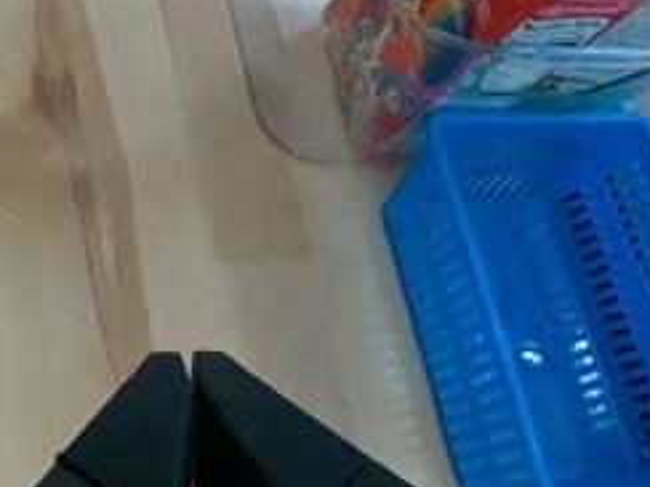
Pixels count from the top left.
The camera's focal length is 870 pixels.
pixel column 235, row 81 z-depth: 37.9 centimeters.
deeper object, pixel column 344, row 459 vs pixel column 496, row 320: Pixel column 496, row 320.
d(pixel column 616, row 248, pixel column 235, row 81): 17.7 centimeters.
more distant: pixel column 131, row 94 or pixel column 616, row 248: Pixel column 616, row 248.
pixel column 424, row 232 distance to camera: 35.9 centimeters.
